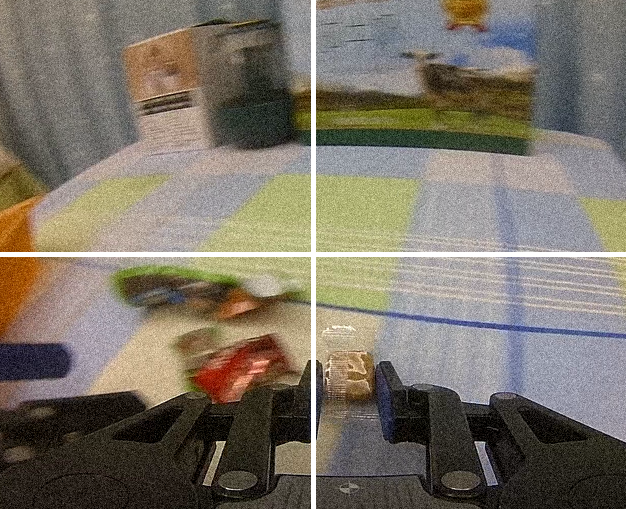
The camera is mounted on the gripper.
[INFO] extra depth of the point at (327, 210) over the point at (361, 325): 109 mm
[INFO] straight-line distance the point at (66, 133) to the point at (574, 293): 1299 mm
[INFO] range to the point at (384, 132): 415 mm
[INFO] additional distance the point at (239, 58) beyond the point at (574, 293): 237 mm
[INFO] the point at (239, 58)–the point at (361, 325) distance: 380 mm
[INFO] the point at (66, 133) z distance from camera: 982 mm
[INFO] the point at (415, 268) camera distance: 232 mm
